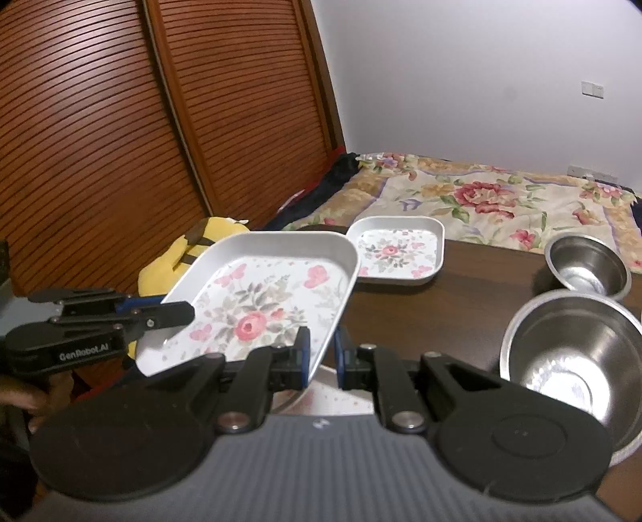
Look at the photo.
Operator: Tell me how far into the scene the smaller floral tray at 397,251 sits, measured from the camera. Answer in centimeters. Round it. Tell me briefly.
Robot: From where the picture was taken, the smaller floral tray at 397,251 is about 40cm away.
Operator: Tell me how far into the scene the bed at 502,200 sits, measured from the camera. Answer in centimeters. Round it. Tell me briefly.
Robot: From where the picture was taken, the bed at 502,200 is about 94cm away.
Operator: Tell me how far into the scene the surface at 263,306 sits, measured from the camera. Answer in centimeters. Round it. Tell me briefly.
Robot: From where the picture was taken, the surface at 263,306 is about 18cm away.
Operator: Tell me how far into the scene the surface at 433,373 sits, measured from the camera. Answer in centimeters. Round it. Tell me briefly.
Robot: From where the picture was taken, the surface at 433,373 is about 8cm away.
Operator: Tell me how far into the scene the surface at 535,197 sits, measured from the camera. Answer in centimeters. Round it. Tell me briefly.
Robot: From where the picture was taken, the surface at 535,197 is about 91cm away.
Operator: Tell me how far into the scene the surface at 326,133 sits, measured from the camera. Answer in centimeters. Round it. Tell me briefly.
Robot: From where the picture was taken, the surface at 326,133 is about 125cm away.
